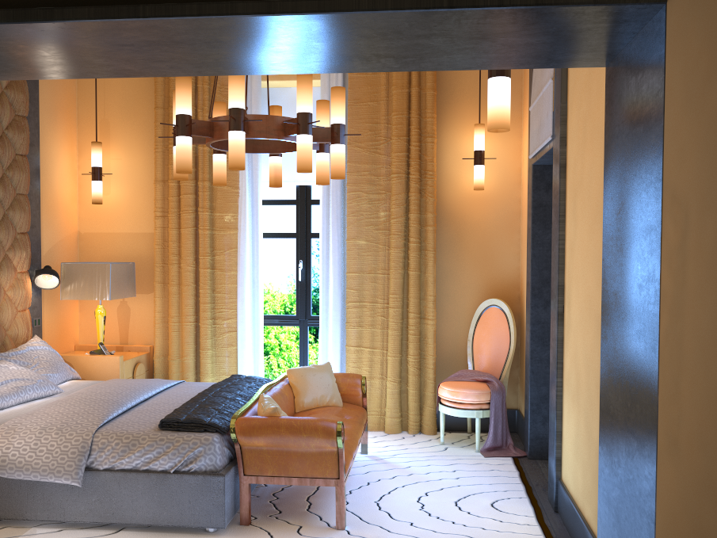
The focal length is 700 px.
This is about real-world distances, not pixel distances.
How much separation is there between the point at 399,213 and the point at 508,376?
1584 millimetres

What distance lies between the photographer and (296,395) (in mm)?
4978

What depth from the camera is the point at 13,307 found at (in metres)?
5.15

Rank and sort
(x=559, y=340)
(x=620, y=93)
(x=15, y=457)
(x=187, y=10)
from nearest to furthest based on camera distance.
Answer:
1. (x=187, y=10)
2. (x=620, y=93)
3. (x=15, y=457)
4. (x=559, y=340)

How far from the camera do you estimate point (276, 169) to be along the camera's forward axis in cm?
464

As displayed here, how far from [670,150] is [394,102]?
14.1 feet

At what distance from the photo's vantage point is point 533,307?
513 centimetres

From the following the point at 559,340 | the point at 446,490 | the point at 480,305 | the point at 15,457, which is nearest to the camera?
the point at 15,457

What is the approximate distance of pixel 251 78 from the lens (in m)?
6.02

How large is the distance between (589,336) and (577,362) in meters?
0.31

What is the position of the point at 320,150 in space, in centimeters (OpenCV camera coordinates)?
(-24, -75, 447)

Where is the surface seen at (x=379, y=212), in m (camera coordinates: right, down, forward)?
(0.18, -0.47, 5.90)

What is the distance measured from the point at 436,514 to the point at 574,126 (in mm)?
2310

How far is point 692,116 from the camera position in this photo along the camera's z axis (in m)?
1.53

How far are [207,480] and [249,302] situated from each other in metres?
2.51

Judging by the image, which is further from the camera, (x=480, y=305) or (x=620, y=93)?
(x=480, y=305)

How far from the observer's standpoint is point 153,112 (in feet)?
20.4

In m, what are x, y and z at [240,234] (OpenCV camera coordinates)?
(-1.01, -0.29, 6.00)

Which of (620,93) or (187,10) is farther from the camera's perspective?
(620,93)

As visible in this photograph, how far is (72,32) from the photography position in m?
1.95

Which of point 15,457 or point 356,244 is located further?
point 356,244

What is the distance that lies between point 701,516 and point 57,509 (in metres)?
3.38

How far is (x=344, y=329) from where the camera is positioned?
237 inches
